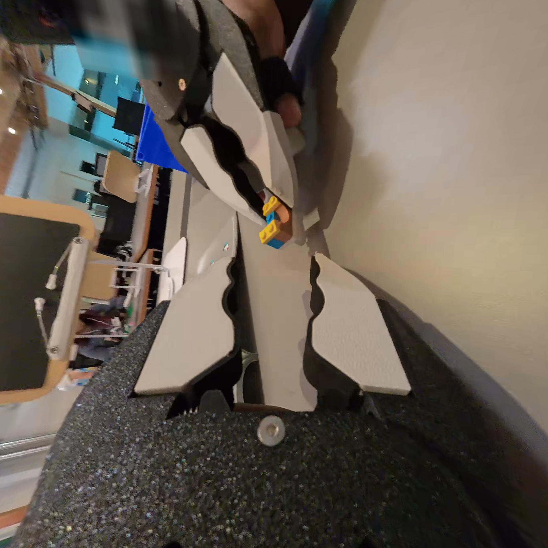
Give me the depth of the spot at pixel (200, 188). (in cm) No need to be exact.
43 centimeters

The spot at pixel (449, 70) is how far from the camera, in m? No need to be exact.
0.12 meters

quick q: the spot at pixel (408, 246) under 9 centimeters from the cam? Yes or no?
No

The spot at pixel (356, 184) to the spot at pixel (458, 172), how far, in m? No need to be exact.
0.06 meters

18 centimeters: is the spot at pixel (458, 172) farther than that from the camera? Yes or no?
No

